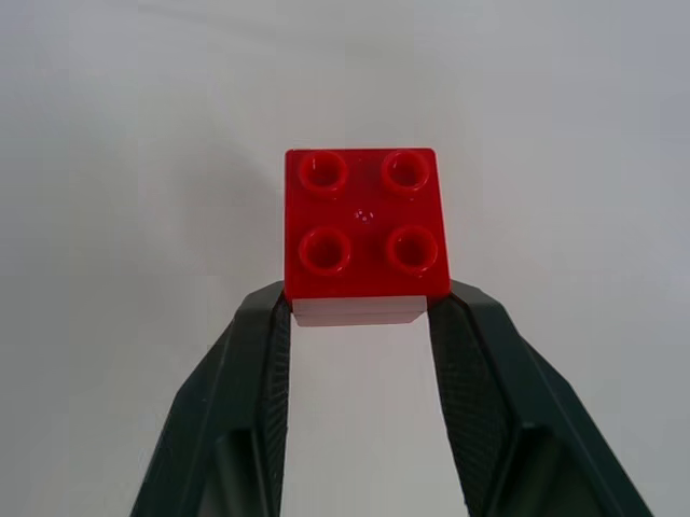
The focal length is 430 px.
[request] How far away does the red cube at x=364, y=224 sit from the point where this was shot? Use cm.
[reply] 8.6 cm.
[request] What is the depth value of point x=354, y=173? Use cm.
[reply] 8.8 cm.
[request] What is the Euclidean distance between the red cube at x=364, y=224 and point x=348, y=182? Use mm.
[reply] 10 mm.
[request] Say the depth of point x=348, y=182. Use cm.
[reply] 8.8 cm.
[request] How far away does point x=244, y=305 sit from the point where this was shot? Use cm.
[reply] 8.1 cm.
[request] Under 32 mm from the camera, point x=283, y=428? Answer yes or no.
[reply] No.
